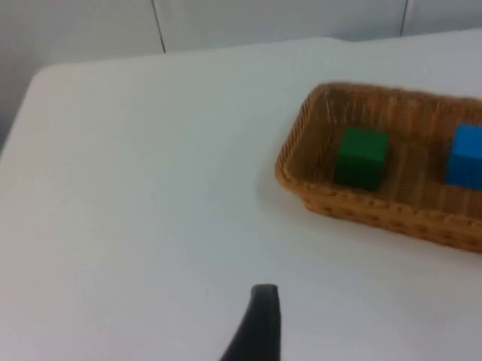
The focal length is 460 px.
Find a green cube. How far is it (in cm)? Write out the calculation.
Position in the image: (361, 157)
Edge pixels: (355, 187), (366, 129)
Size in pixels = sqrt((366 - 355)**2 + (187 - 129)**2) = 59 px
Real size ~ 6.5 cm
Distance = focal length * real size / size in pixels = 460 * 6.5 / 59 = 50.7 cm
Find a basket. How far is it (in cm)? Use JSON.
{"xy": [361, 214], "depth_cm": 47.5}
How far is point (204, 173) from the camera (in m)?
0.569
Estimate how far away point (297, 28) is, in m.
0.754
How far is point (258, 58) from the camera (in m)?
0.737
